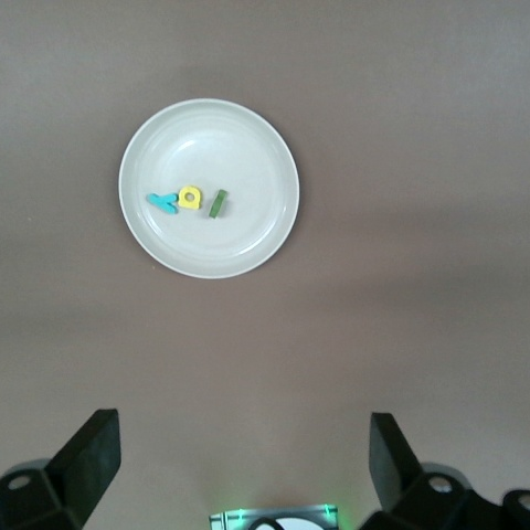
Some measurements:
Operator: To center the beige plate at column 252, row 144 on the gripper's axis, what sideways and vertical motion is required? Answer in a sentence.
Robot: Aligning the claw with the beige plate at column 252, row 144 in the gripper's frame takes 1.3 centimetres to the left and 15.9 centimetres up.
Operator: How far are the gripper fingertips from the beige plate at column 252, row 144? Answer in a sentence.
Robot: The beige plate at column 252, row 144 is located 37.0 centimetres from the end effector's fingertips.
